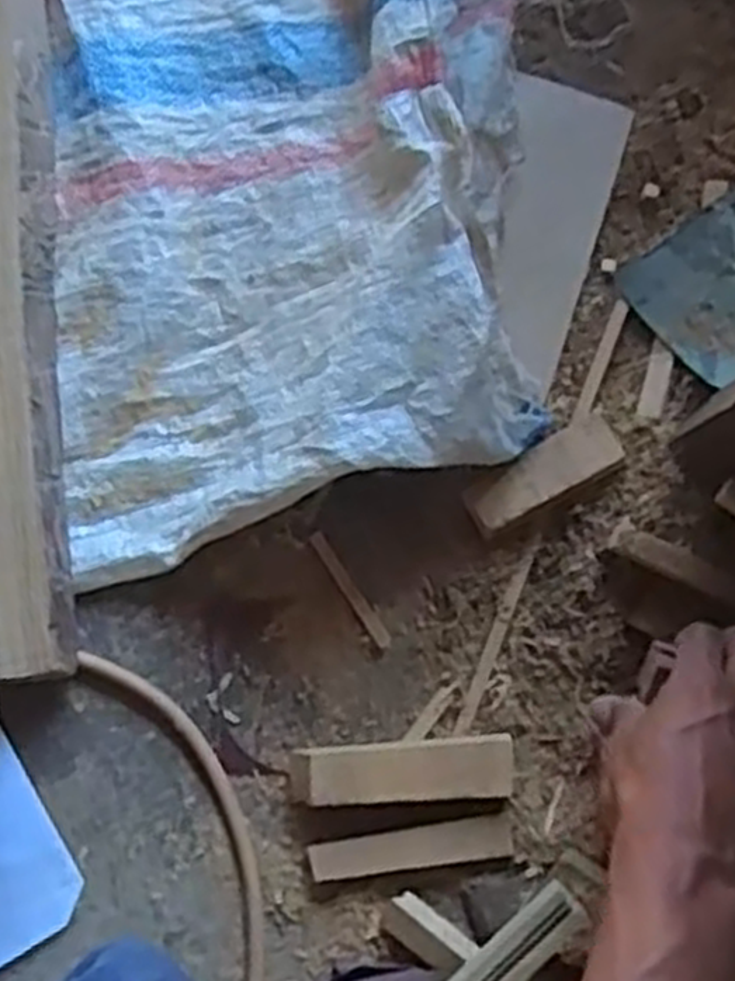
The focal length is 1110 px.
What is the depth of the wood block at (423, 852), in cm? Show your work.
Edge pixels: (309, 863), (511, 833)
True size ≈ 11.2 cm
Apparent size = √((511 − 309)² + (863 − 833)²) = 204 px
Depth = focal length × true size ÷ apparent size = 1110 × 11.2 ÷ 204 = 60.9 cm
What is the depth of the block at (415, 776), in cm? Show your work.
Edge pixels: (290, 781), (514, 764)
True size ≈ 12.3 cm
Apparent size = √((514 − 290)² + (781 − 764)²) = 225 px
Depth = focal length × true size ÷ apparent size = 1110 × 12.3 ÷ 225 = 60.7 cm
